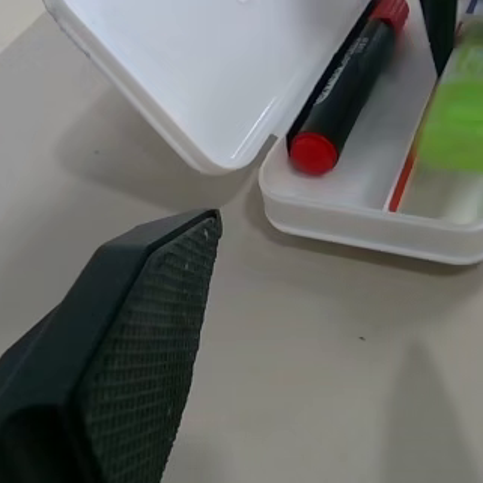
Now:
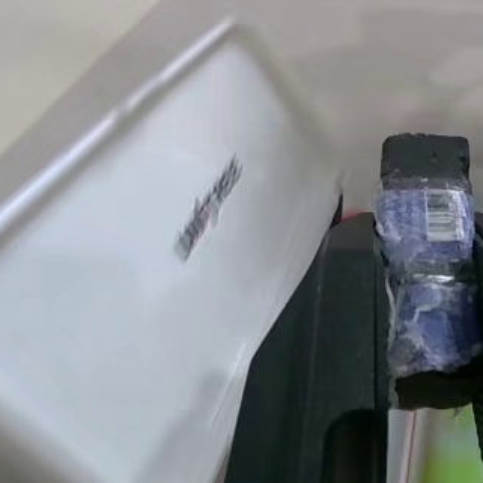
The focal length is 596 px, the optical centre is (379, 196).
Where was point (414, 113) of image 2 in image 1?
out of view
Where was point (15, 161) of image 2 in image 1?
out of view
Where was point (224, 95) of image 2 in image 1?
out of view
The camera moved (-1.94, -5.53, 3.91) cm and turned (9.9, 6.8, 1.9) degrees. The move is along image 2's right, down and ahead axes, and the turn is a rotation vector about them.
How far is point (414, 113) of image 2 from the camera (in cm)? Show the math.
Match in image 1: out of view, so can't triangulate
Depth ~ 36.6 cm
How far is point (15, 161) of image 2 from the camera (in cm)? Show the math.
Match in image 1: out of view, so can't triangulate
Depth ~ 32.9 cm
